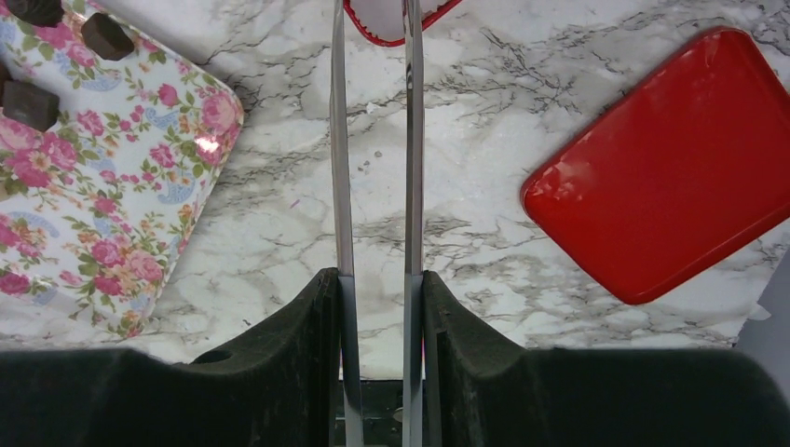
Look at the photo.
The flowered tray @ column 108, row 177 lies roughly 29.7 centimeters from the fingertips.
With respect to the gripper tips, the lateral displacement of the chocolate @ column 105, row 37 is 18.1 centimeters left.
The remaining forward travel before the fingers are even with the chocolate @ column 105, row 37 is 17.6 centimeters.
